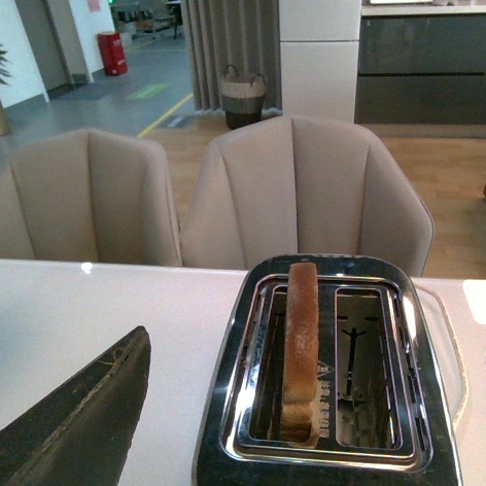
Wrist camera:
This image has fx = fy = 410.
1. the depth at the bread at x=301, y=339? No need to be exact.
Approximately 25 centimeters.
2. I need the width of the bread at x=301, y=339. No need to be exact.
Approximately 2 centimeters.
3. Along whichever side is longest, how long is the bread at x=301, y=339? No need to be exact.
Approximately 11 centimeters.
